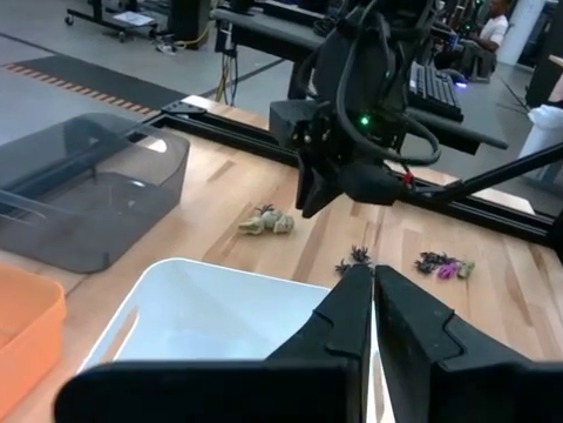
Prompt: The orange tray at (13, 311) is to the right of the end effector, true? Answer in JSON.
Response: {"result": false}

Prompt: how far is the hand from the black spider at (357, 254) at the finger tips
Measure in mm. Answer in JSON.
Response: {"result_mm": 400}

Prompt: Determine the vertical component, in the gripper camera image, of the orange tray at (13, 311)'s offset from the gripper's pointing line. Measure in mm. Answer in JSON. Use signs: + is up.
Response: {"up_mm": -121}

